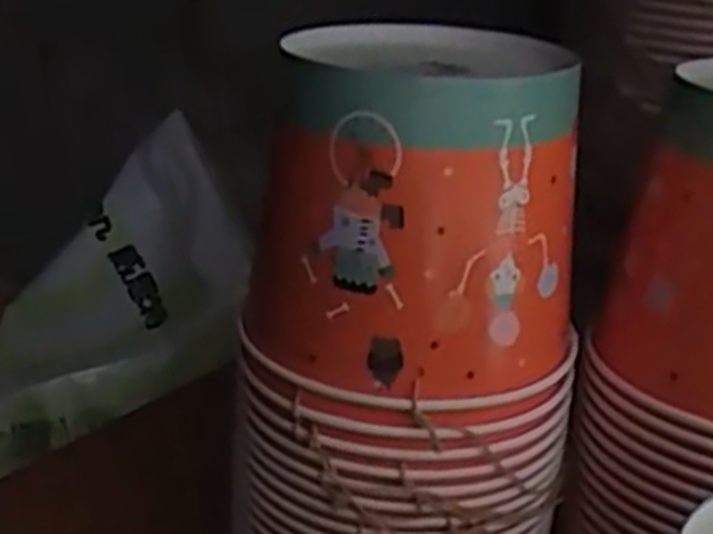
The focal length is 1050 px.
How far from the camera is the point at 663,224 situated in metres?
0.45

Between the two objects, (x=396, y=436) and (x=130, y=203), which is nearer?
(x=396, y=436)

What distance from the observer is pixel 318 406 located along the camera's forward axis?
17.48 inches

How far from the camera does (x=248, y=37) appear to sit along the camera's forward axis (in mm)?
1164

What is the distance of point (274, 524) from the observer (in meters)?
0.49

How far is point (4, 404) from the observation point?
3.001 ft

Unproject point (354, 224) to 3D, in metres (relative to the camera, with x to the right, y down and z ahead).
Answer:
(-0.001, -0.017, 0.417)

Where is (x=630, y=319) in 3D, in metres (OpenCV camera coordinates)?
(0.122, 0.024, 0.471)

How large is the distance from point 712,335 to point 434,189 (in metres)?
0.13

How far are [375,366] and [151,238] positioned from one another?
0.57 metres

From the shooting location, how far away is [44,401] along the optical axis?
0.92 meters

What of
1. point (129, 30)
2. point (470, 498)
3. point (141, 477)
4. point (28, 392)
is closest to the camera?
point (470, 498)

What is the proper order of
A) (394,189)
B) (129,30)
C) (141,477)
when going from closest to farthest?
(394,189) < (141,477) < (129,30)

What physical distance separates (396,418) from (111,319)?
1.924 feet

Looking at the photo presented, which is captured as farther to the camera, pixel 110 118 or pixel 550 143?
pixel 110 118

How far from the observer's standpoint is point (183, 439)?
1.924 ft

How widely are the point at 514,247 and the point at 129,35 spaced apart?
798mm

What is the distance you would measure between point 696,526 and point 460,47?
26.1 centimetres

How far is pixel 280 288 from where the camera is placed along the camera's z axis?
450 millimetres

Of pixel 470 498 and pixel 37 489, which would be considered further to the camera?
pixel 37 489

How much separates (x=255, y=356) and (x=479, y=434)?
10.3 centimetres

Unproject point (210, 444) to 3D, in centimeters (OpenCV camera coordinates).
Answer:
(-8.1, 9.9, 57.7)

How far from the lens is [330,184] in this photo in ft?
1.38
